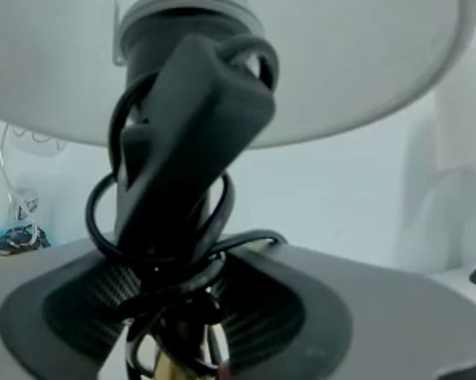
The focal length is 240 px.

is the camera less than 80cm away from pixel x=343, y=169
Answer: yep
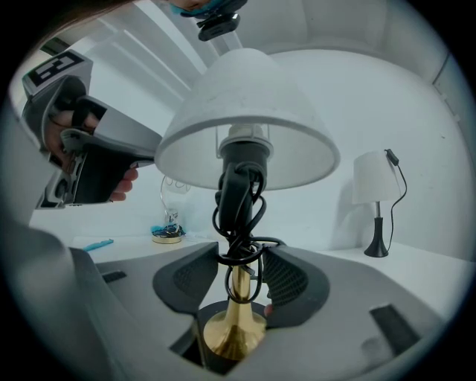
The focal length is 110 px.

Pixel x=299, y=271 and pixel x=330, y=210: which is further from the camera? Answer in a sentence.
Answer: Pixel x=330, y=210 is the farther one.
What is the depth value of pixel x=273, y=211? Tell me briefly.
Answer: Looks like 51.7cm.
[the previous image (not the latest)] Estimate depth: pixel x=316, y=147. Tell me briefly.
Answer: Looks like 50.3cm.
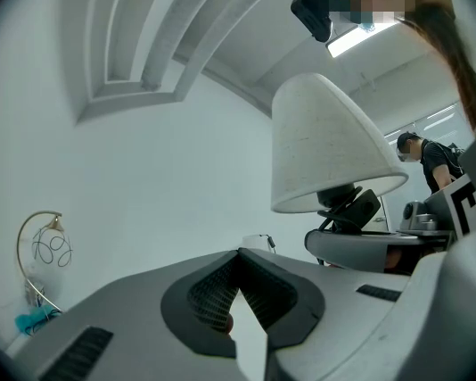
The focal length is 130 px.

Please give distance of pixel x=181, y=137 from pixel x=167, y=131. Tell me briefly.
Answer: Around 9.5cm, point to point.
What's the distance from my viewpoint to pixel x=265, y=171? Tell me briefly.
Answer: Roughly 121.1cm.
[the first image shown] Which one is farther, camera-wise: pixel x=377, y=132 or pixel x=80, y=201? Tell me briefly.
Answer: Pixel x=80, y=201, by depth.
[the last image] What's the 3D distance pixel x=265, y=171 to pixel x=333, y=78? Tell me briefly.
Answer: approx 261.5cm
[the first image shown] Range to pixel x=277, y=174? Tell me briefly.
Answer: 51.6cm, roughly.
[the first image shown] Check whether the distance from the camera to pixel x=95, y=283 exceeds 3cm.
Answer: yep
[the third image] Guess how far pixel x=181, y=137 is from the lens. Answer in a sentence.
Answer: I'd estimate 77.2cm.
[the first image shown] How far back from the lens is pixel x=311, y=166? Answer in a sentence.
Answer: I'd estimate 50.6cm.
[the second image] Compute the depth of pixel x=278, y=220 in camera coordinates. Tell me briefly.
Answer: Somewhere near 50.0cm.
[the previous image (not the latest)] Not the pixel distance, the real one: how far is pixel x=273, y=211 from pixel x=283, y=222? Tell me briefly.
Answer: 7.4cm or so.
